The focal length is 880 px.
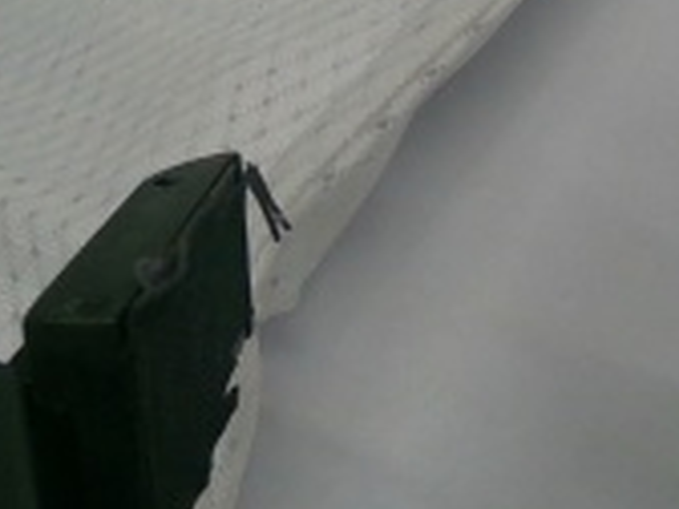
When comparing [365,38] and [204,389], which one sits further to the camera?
[365,38]

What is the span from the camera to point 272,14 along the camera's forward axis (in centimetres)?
19.7

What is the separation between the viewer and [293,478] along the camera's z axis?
16.0cm

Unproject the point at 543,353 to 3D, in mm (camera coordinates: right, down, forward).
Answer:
(37, 18, 159)

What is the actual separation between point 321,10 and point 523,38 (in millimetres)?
46

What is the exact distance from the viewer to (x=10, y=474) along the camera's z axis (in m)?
0.065

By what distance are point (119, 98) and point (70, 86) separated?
0.041 feet

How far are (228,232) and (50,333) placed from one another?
2.6 cm

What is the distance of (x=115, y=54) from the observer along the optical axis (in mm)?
200

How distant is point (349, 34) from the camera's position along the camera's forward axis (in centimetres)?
19.1

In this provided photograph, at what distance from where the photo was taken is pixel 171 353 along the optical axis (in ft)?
0.265

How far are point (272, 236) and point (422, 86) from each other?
0.043 m

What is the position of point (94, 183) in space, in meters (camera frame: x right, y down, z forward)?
(-0.049, -0.015, 0.184)

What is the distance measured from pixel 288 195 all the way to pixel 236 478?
0.169 feet

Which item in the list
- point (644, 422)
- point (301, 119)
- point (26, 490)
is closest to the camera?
point (26, 490)

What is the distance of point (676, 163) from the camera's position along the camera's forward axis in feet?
0.550

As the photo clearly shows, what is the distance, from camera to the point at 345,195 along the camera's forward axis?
0.555 ft

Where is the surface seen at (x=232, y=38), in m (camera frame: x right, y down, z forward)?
(-0.024, -0.049, 0.197)

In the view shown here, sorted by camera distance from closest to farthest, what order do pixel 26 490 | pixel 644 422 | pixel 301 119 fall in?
pixel 26 490 → pixel 644 422 → pixel 301 119

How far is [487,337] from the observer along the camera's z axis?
162 mm

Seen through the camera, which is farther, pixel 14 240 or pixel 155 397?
pixel 14 240

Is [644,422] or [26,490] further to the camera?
[644,422]

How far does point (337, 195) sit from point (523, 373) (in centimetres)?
4.8
